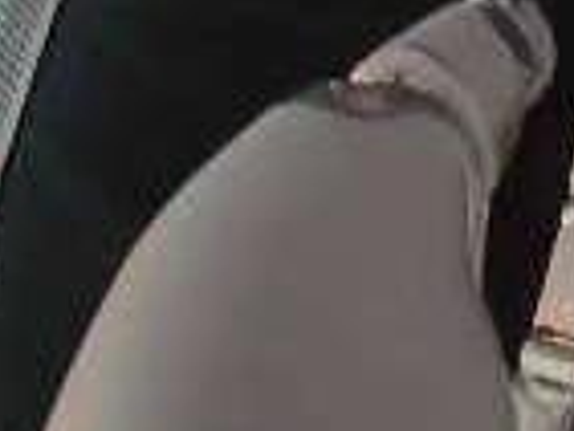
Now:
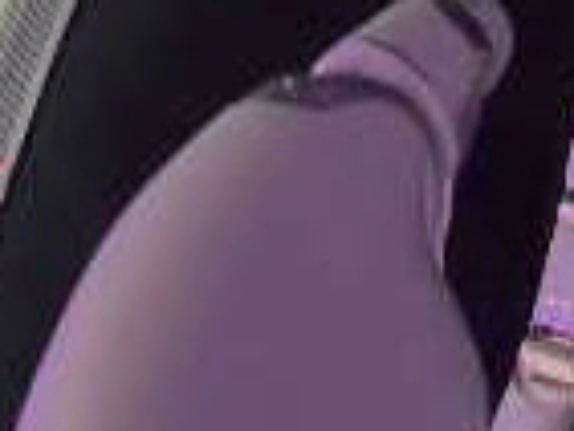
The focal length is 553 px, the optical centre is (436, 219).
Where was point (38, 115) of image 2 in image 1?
[29, 106]
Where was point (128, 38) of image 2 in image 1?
[116, 23]
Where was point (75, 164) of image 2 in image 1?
[67, 152]
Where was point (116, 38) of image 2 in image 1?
[104, 24]
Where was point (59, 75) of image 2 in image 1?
[48, 64]
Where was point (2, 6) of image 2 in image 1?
out of view
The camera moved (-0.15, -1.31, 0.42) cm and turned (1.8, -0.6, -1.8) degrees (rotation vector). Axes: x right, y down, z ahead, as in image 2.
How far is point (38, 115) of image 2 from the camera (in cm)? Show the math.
Match in image 1: (29, 106)
Lens distortion: too large to triangulate
Depth by eye: about 111.6 cm
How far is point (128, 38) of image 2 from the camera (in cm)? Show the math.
Match in image 1: (116, 23)
Lens distortion: too large to triangulate
Depth by eye: about 104.3 cm
